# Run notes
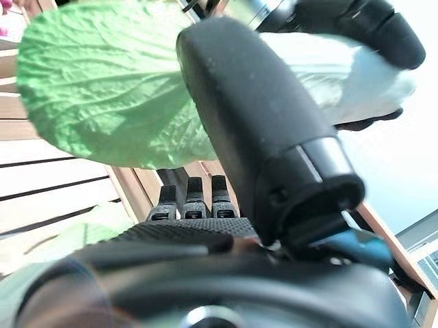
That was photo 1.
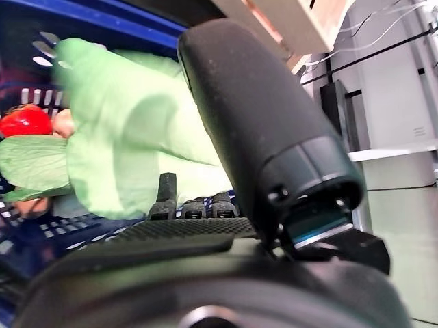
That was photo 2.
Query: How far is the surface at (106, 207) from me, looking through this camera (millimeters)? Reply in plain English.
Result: Somewhere near 178 mm.
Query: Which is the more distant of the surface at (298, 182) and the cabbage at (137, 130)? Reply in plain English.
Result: The cabbage at (137, 130) is further away.
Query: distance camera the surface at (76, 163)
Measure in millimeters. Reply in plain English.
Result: About 165 mm.
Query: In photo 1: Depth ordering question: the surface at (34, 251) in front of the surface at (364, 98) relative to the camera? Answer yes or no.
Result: No.
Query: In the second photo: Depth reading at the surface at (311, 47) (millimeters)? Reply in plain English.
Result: 324 mm.
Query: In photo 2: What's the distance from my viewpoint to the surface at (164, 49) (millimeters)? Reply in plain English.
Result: 302 mm.
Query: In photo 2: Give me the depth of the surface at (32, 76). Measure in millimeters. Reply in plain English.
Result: Close to 275 mm.
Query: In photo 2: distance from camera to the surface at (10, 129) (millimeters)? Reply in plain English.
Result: The camera is 292 mm from the surface at (10, 129).
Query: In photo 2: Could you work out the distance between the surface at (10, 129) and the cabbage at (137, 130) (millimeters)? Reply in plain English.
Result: Around 262 mm.
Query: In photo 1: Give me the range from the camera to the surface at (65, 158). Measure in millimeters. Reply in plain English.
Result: Looks like 525 mm.
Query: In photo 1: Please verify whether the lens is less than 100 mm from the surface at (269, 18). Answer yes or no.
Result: No.
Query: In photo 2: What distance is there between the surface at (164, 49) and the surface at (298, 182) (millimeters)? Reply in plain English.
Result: approx 318 mm
